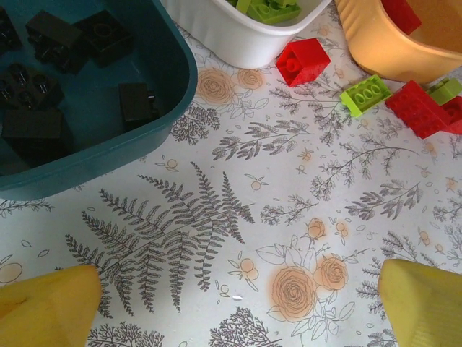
With the dark teal tub @ (x=161, y=61) as the reference, the lime green lego @ (x=359, y=97) lies to the right in the picture.
best vertical move in the frame to get away from the lime green lego @ (x=359, y=97): down
